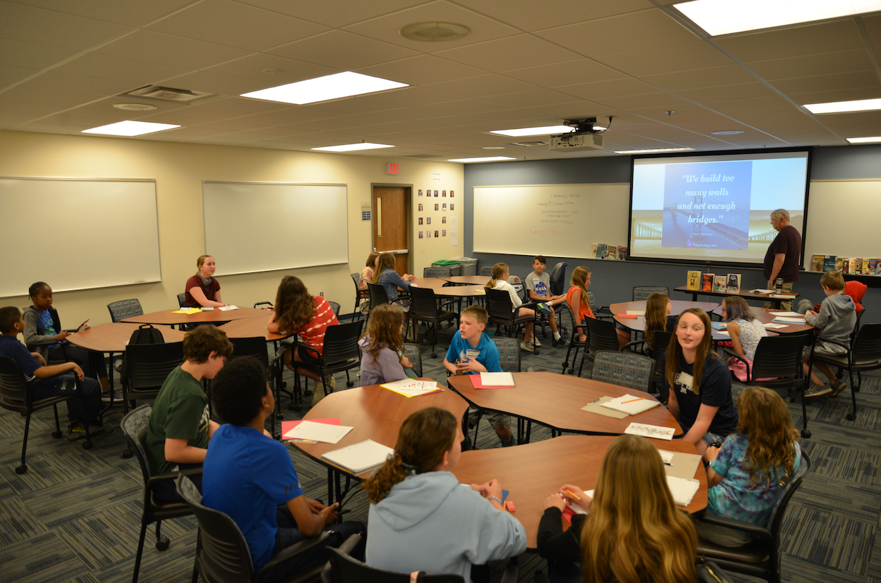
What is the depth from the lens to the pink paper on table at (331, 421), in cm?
281.6
